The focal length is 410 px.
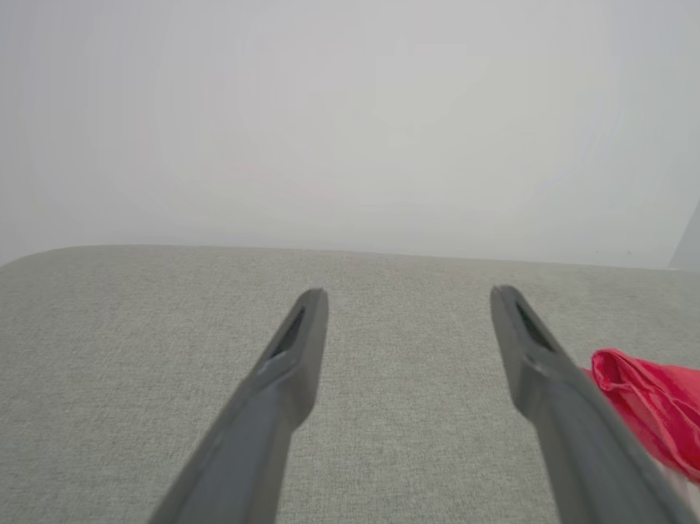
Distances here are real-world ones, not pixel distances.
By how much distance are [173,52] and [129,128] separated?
0.387 feet

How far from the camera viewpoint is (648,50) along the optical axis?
21.02 inches

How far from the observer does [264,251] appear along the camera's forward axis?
492 mm

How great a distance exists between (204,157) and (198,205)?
0.073 metres

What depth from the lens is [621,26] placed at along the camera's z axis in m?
0.517

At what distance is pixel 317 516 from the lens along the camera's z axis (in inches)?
8.82

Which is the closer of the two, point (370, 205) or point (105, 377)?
point (105, 377)

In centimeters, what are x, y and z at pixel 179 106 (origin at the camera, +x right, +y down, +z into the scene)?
(-22.0, -20.5, 55.8)

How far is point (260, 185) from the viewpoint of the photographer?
613 mm

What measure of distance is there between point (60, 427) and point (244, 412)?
0.860 feet

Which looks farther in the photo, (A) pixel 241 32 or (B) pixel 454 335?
(A) pixel 241 32

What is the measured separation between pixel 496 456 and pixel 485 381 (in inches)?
2.38

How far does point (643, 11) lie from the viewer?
506mm

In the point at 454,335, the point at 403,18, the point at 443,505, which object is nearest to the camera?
the point at 443,505

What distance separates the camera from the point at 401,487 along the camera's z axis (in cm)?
23.5

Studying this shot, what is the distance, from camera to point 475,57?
536 mm

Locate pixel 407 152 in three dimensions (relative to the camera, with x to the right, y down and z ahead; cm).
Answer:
(8.6, -16.4, 60.0)

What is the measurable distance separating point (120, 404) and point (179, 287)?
14.6cm

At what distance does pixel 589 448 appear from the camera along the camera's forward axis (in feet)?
0.194

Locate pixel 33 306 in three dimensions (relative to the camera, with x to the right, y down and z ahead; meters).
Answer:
(-0.271, 0.038, 0.391)

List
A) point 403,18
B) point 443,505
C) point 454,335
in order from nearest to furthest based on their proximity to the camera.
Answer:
1. point 443,505
2. point 454,335
3. point 403,18

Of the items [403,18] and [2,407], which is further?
[403,18]

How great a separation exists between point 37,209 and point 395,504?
0.631m
